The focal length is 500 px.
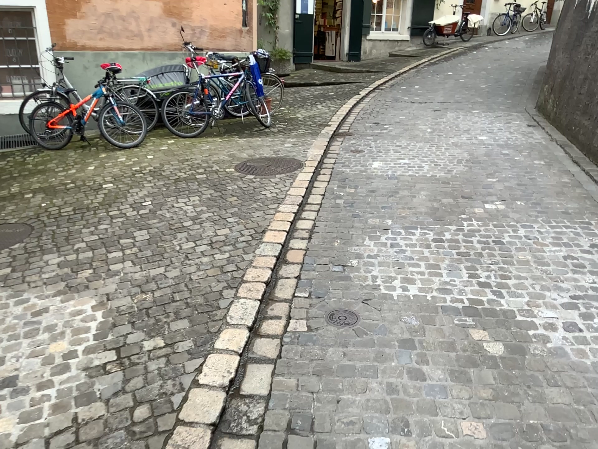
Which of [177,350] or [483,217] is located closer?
[177,350]

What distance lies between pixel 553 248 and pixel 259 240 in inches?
79.9

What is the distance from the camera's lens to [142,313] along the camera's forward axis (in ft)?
8.79

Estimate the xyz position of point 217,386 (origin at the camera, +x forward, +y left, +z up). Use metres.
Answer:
(2.12, 0.33, -0.69)

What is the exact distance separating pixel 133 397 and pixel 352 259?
1700 millimetres

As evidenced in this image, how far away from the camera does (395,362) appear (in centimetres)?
230

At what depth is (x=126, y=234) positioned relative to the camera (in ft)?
12.4

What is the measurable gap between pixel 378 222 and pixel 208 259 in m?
1.40

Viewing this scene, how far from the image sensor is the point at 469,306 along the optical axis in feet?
8.94

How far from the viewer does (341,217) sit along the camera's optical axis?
399cm

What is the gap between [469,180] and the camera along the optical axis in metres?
4.78

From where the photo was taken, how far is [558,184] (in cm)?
462

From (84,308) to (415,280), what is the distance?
6.31 ft

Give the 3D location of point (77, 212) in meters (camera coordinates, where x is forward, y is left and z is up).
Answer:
(4.30, 1.88, 0.10)

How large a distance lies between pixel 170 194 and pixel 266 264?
69.6 inches

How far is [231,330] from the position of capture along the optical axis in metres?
2.51

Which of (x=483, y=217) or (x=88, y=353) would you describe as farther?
(x=483, y=217)

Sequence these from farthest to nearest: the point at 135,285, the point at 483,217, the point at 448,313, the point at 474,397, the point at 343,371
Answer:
the point at 483,217, the point at 135,285, the point at 448,313, the point at 343,371, the point at 474,397

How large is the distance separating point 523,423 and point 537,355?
475mm

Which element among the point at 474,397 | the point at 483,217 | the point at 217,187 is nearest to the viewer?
the point at 474,397

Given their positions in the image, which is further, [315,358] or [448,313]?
[448,313]

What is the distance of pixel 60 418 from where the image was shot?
1.95 metres

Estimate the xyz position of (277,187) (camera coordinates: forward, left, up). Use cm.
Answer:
(465, 15, 35)
